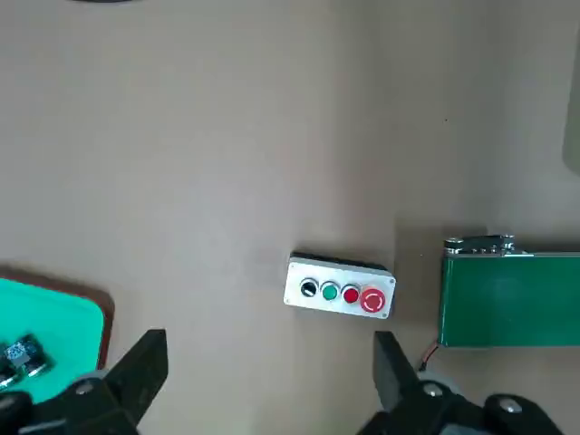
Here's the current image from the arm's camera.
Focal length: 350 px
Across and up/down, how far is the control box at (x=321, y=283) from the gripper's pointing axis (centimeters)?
4.8 centimeters right, 9.4 centimeters down

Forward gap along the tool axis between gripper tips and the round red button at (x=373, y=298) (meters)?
0.371 meters

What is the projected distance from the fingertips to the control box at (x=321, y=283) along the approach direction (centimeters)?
38.9 centimeters

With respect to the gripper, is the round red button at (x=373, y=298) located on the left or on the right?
right

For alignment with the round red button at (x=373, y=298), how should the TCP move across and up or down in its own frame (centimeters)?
12.8 centimeters right, 11.3 centimeters down

